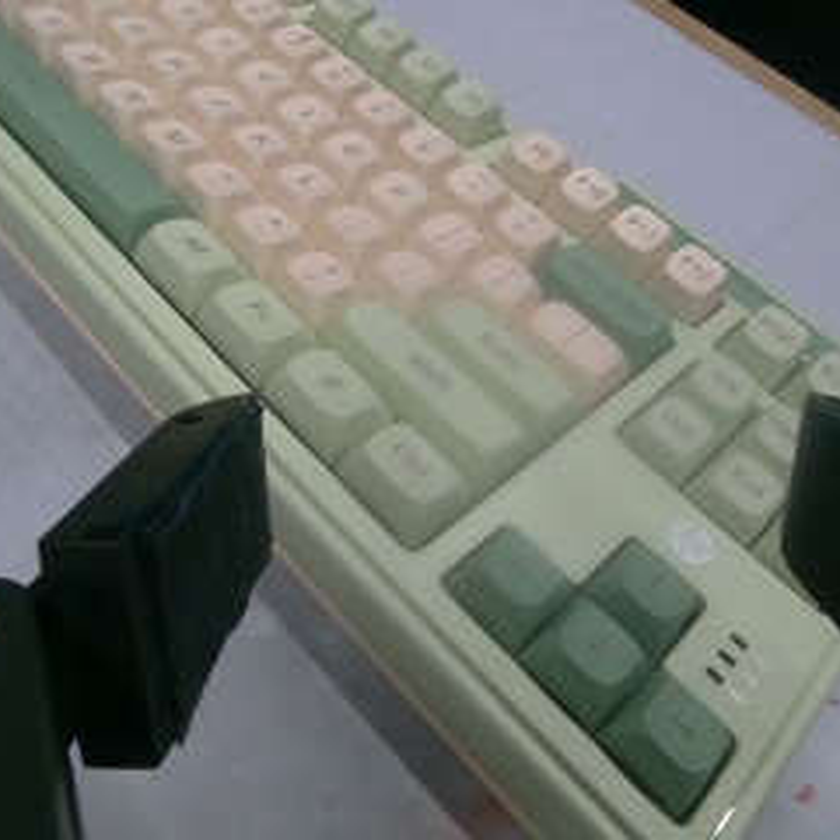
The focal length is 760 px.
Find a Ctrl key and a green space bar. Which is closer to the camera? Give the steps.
Ctrl key: at (393, 470), depth ≈ 14.5 cm
Green space bar: at (127, 201), depth ≈ 17.1 cm
Comparison: 14.5 < 17.1
Closer to the camera: Ctrl key
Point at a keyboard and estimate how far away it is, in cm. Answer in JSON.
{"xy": [316, 236], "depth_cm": 18.5}
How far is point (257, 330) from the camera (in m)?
0.157
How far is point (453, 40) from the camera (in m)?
0.339
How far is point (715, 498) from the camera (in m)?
0.166
